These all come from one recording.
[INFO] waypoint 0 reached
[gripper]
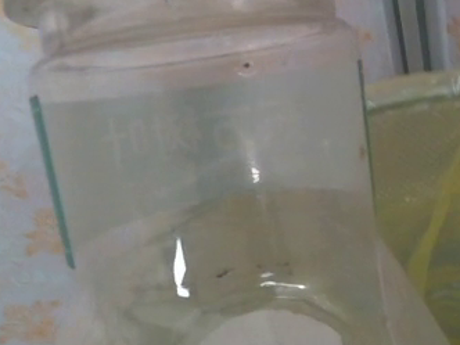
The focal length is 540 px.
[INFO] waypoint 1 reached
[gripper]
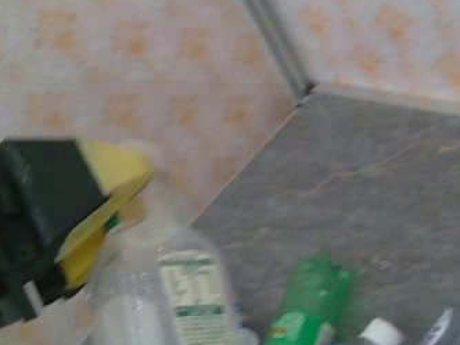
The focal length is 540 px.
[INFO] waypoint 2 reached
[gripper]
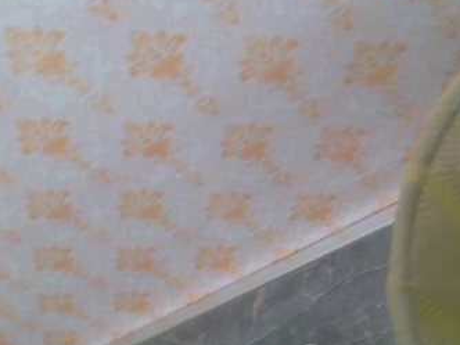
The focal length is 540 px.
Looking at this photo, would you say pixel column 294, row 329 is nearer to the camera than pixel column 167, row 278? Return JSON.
{"estimate": true}
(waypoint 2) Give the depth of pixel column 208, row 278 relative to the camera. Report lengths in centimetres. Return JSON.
{"estimate_cm": 69.6}
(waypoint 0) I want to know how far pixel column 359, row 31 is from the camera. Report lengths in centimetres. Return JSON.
{"estimate_cm": 47.3}
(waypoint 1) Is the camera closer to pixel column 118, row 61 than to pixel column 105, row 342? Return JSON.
{"estimate": false}
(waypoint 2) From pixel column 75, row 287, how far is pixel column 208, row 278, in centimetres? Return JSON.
{"estimate_cm": 16.6}
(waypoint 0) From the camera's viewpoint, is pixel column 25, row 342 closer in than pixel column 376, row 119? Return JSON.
{"estimate": false}
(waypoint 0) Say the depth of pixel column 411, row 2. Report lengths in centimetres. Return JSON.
{"estimate_cm": 44.7}
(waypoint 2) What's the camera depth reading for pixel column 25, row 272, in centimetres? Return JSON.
{"estimate_cm": 67.4}
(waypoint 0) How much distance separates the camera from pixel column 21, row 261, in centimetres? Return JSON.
{"estimate_cm": 45.0}
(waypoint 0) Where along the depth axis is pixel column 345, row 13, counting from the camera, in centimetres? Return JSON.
{"estimate_cm": 45.7}
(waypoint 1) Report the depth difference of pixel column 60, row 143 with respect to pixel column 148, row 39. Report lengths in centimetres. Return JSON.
{"estimate_cm": -46.1}
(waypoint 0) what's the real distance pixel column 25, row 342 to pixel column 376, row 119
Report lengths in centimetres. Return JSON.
{"estimate_cm": 39.4}
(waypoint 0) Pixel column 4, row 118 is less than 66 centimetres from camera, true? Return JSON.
{"estimate": true}
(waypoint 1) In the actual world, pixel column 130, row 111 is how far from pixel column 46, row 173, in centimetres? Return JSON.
{"estimate_cm": 48.8}
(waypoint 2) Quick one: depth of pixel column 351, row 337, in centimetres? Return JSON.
{"estimate_cm": 52.2}
